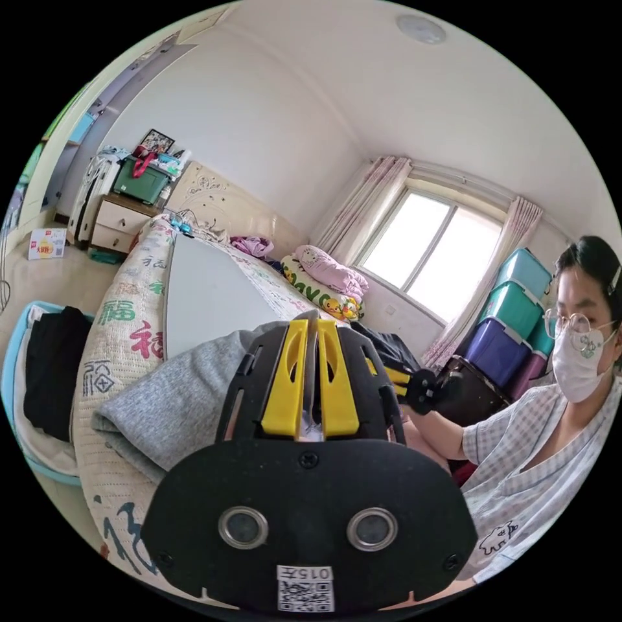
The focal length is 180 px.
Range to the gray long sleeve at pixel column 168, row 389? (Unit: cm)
Around 20.2 centimeters
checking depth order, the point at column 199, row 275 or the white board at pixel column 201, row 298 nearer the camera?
The white board at pixel column 201, row 298
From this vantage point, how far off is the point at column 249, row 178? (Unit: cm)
Around 168.4 centimeters
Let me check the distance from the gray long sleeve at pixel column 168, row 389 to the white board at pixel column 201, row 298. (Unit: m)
Around 0.368 meters
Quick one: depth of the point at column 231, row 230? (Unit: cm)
Around 189.5 centimeters
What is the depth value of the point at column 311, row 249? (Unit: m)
Around 1.927 meters
